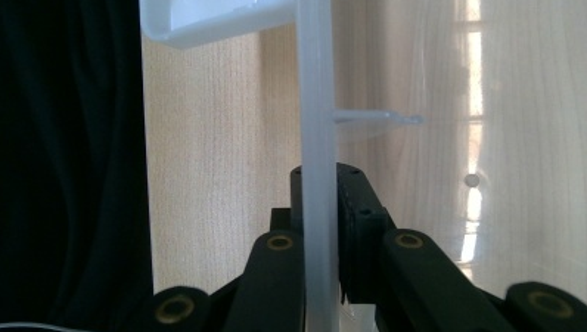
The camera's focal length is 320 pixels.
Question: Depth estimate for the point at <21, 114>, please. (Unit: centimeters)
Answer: Estimated at 14.2 cm.

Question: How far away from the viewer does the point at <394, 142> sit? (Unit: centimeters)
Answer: Looks like 15.2 cm.

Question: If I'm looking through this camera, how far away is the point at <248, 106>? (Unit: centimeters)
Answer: The depth is 15.6 cm.

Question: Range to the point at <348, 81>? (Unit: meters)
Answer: Roughly 0.152 m.

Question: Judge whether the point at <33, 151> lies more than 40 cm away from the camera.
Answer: No

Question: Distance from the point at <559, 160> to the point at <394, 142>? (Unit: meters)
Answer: Estimated: 0.078 m.

